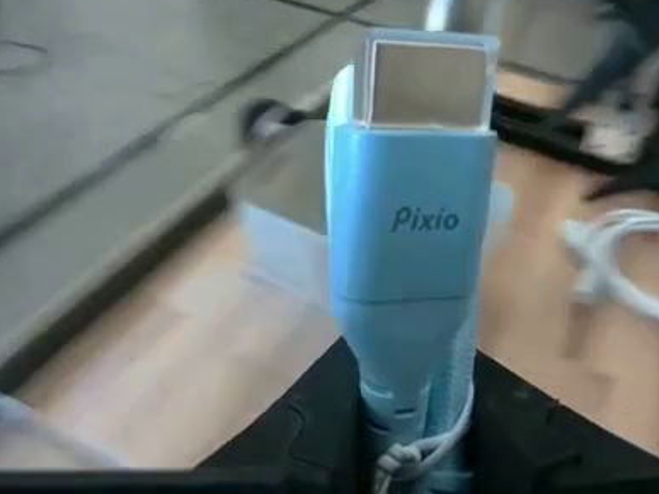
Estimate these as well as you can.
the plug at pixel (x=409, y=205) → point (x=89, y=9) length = 344.5 centimeters
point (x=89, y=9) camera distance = 300.6 centimeters
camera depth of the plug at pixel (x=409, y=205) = 7.1 centimeters
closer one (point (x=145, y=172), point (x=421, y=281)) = Point (x=421, y=281)
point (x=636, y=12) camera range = 23.9 centimeters
